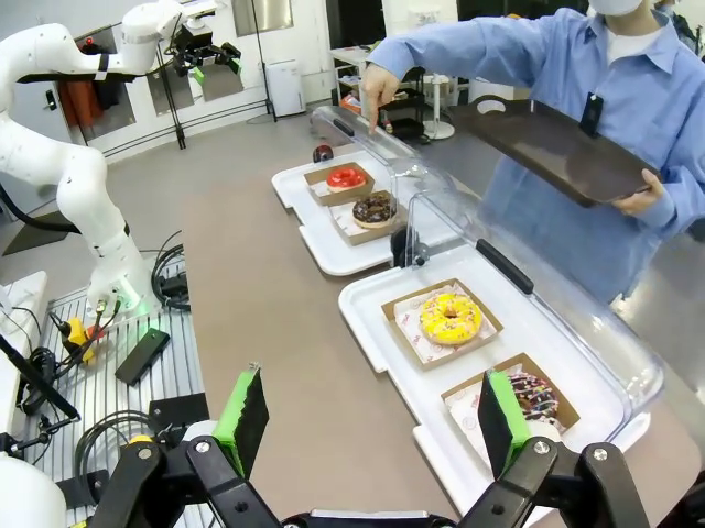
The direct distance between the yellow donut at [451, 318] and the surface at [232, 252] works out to 47.0 cm.
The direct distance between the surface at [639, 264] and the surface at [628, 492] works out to 67.1 cm.
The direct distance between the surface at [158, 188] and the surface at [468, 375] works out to 334.9 cm.
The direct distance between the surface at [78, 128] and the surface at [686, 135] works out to 470.3 cm.
